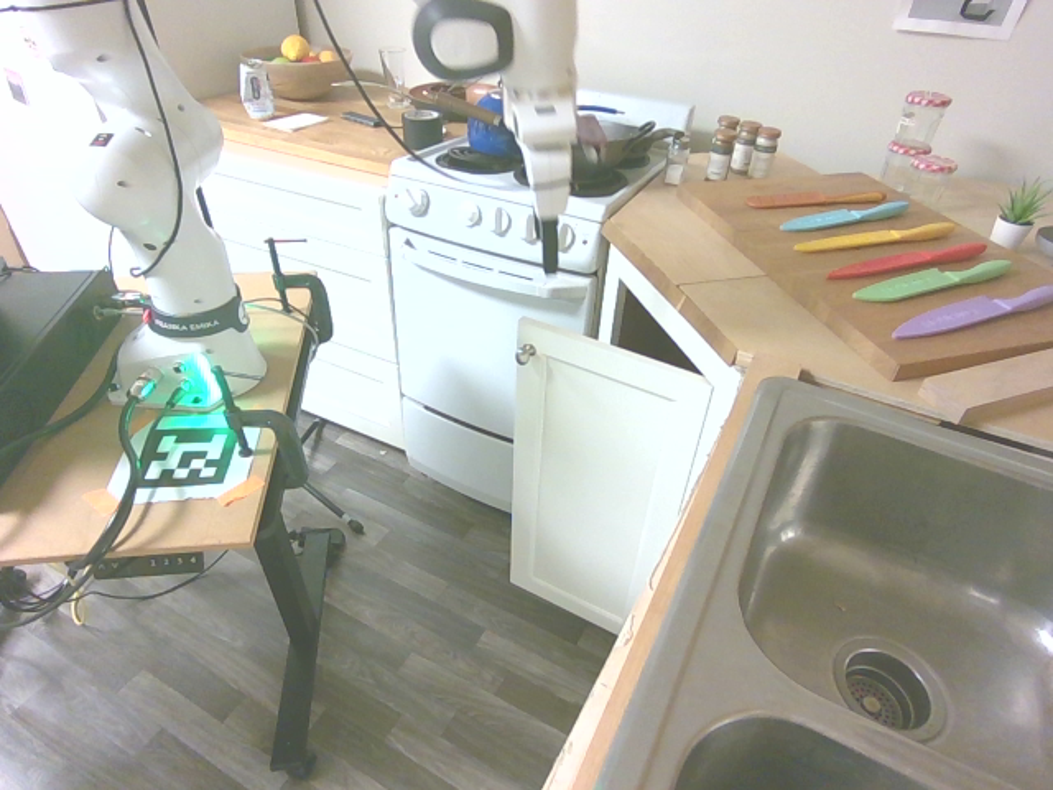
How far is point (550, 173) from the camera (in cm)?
71.2
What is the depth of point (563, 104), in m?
0.71
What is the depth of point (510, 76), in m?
0.71
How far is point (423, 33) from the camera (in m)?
0.67
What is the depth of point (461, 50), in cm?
67.3
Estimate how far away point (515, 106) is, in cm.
71.6
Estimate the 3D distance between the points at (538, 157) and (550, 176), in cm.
2.4
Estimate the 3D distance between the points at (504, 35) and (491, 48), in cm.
1.8
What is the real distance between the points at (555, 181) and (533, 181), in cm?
2.4
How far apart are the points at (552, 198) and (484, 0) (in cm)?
20.5
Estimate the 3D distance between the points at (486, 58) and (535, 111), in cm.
7.4
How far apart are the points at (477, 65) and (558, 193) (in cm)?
15.6
